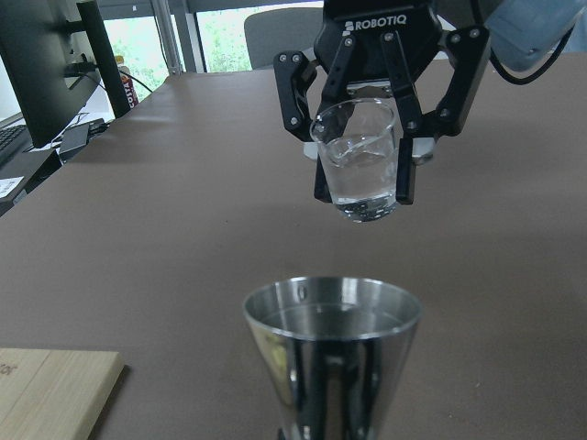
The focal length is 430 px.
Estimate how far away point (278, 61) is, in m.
0.296
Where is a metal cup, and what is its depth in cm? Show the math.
Position in the image: (326, 390)
Edge pixels: (263, 358), (404, 358)
Size in the image = 404 - 263 = 141 px
Real size ≈ 3.6 cm
Distance = focal length · real size / size in the image = 430 · 3.6 / 141 = 11.0 cm
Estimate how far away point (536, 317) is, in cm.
38.3
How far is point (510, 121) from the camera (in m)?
0.763
